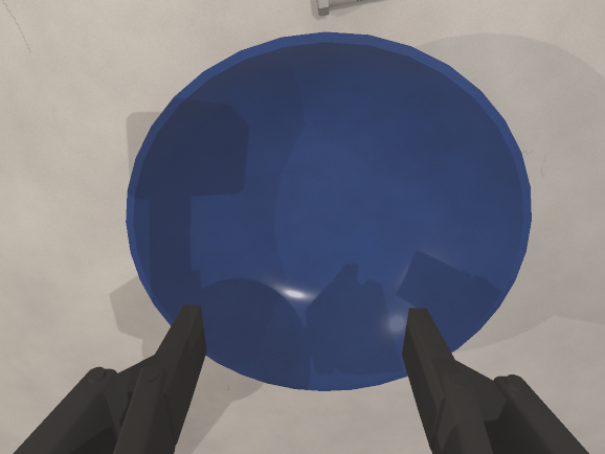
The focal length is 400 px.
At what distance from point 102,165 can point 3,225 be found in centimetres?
7.1

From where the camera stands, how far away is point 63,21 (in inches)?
6.59

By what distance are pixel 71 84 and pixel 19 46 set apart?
25 millimetres

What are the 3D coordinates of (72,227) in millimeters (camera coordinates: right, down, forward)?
(-124, 0, 212)

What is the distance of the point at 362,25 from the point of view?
0.165 m

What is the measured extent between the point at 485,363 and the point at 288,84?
0.205 metres

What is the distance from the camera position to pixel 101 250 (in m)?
0.218

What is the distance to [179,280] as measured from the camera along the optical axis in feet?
0.617

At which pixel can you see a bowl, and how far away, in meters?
(328, 207), 0.199 meters

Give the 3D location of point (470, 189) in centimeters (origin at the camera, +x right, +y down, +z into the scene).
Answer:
(7.2, -1.6, 17.2)

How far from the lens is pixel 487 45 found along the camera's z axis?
168 mm

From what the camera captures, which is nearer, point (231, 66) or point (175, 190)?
point (231, 66)

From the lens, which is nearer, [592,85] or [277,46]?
[277,46]

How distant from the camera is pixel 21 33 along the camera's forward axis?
170 millimetres

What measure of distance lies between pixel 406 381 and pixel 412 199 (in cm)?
12.9

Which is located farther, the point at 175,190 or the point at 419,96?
the point at 175,190

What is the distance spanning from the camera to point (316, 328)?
214mm

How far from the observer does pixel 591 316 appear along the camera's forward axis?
229mm
